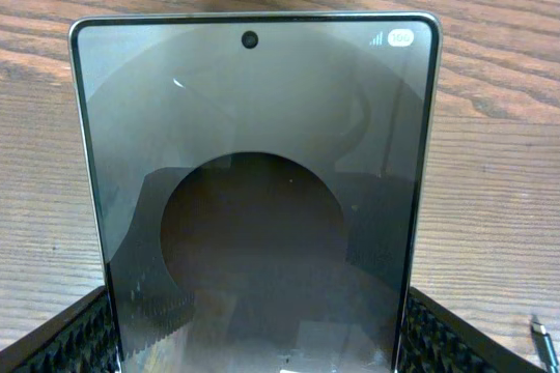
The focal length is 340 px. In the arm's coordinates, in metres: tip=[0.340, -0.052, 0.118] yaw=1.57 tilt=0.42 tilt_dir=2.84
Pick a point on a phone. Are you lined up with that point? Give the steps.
Phone: at (254, 112)
Going straight down, the gripper lands at: (259, 306)
Error right in the picture ≈ -0.004 m
Error up in the picture ≈ 0.051 m
Picture right, in the arm's axes = (cos(yaw), sin(yaw)) = (cos(1.57), sin(1.57)) = (0.001, 1.000)
Picture up, in the arm's axes = (-sin(yaw), cos(yaw)) = (-1.000, 0.001)
Move = error right × picture right + error up × picture up = -0.004 × (0.001, 1.000) + 0.051 × (-1.000, 0.001) = (-0.051, -0.004) m
Goal = tip + move = (0.340, -0.052) + (-0.051, -0.004) = (0.289, -0.056) m
Distance to move = √((-0.051)² + (-0.004)²) = 0.051 m
Lined up (within 0.02 m)? 0.051 ≥ 0.02, so no
